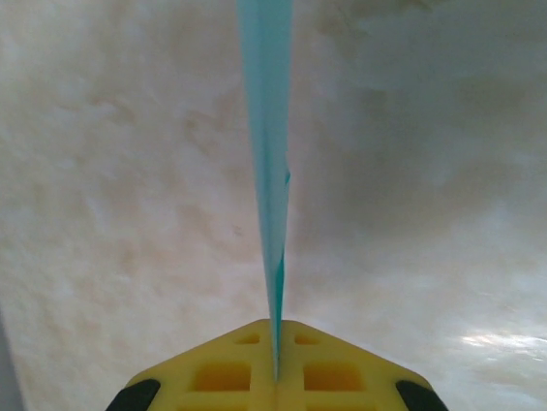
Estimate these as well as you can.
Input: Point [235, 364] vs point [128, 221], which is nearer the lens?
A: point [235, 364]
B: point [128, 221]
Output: A: point [235, 364]
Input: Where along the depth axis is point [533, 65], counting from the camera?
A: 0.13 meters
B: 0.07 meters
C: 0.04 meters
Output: A: 0.13 meters
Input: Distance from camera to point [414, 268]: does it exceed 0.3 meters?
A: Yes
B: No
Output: B: No
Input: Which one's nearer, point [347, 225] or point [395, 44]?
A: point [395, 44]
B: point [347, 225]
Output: A: point [395, 44]
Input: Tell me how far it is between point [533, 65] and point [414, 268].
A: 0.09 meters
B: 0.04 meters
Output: A: 0.09 meters
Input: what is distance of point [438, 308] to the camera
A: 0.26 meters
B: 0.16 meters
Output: B: 0.16 meters
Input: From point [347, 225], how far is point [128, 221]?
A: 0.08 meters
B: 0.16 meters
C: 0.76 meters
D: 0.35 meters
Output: B: 0.16 meters
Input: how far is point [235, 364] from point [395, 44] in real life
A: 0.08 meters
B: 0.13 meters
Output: B: 0.13 meters
